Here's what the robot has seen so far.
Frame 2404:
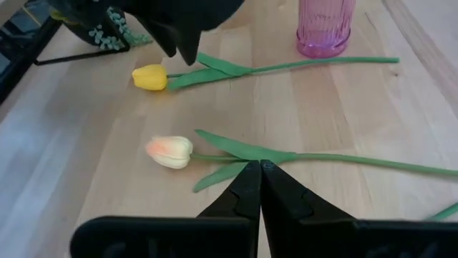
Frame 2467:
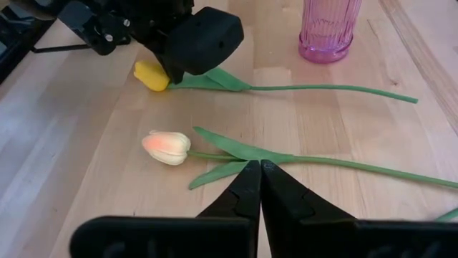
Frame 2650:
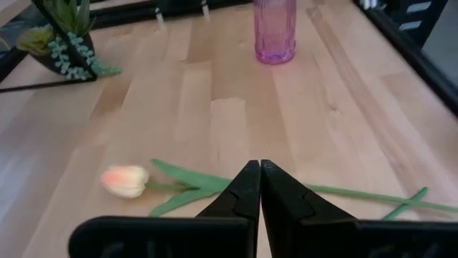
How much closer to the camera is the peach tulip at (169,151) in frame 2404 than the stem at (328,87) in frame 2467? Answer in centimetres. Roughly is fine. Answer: 4 centimetres
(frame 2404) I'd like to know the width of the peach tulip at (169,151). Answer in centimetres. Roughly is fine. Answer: 3 centimetres
